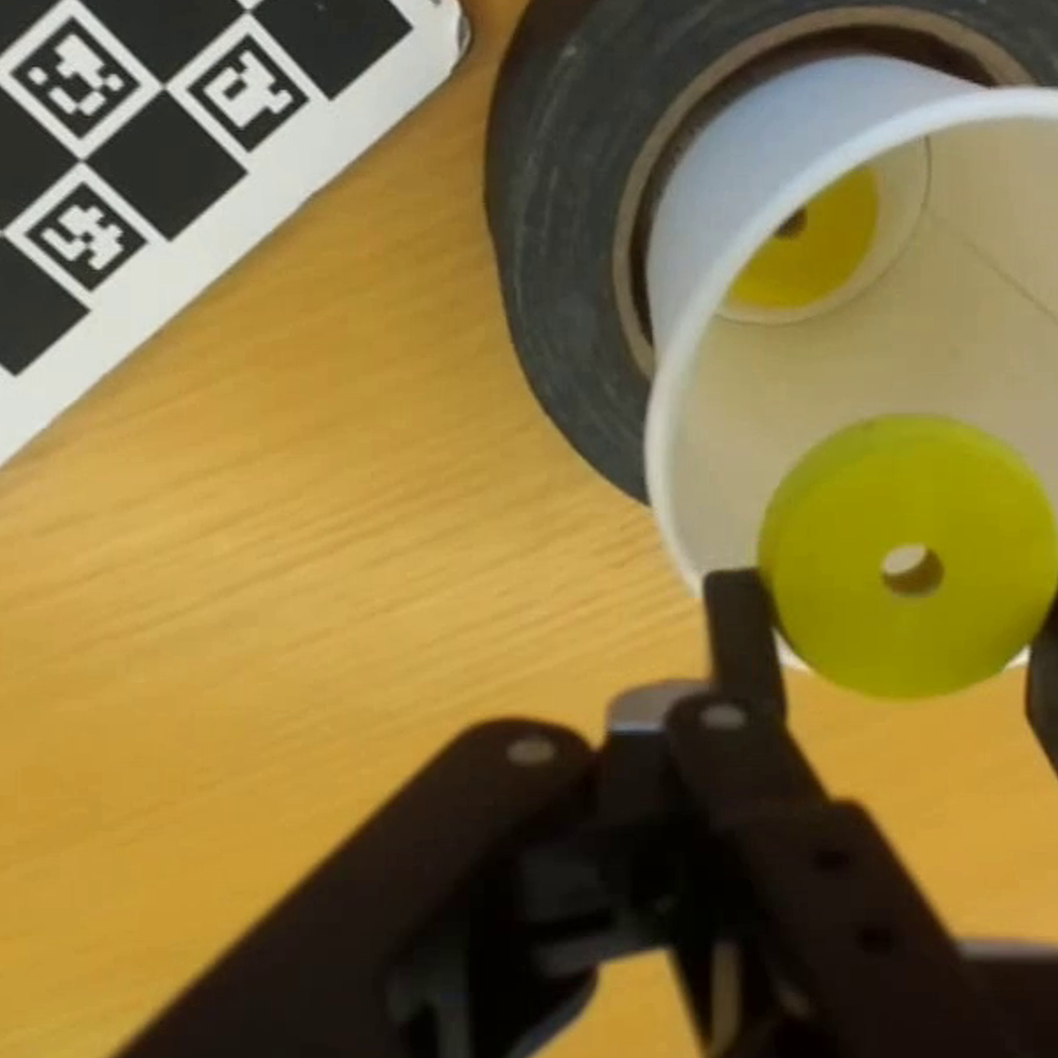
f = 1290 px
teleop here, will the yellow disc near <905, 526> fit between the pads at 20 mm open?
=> No.
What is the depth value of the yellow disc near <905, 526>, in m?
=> 0.148
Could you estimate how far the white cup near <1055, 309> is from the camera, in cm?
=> 22.1
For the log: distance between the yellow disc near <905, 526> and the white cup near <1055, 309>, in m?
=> 0.090
